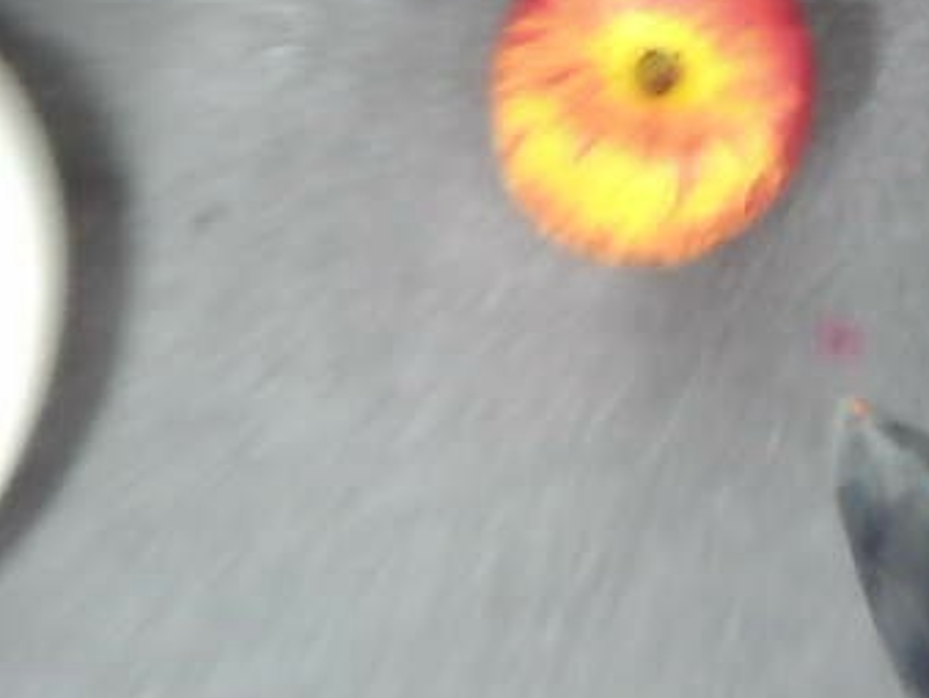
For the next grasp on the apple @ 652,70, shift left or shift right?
right
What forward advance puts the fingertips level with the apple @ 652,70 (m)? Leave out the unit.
0.126
